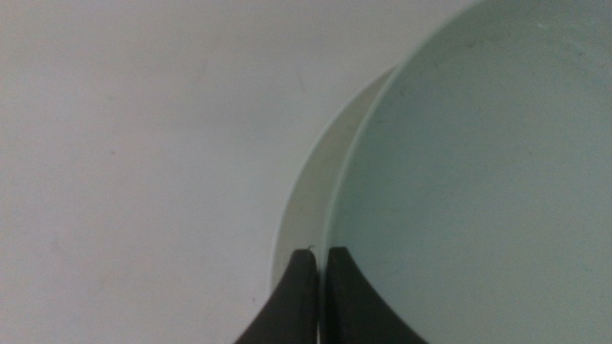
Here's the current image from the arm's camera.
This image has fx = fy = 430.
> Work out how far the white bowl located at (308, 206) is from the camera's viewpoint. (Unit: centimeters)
About 17 centimeters.
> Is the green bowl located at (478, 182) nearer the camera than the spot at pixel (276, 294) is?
nope
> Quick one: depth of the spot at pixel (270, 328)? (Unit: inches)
About 3 inches from the camera.
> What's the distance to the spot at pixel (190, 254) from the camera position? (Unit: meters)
Maybe 0.16 meters.
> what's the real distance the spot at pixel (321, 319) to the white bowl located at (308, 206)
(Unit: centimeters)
That's roughly 6 centimeters.
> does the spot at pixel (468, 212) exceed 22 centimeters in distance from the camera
nope
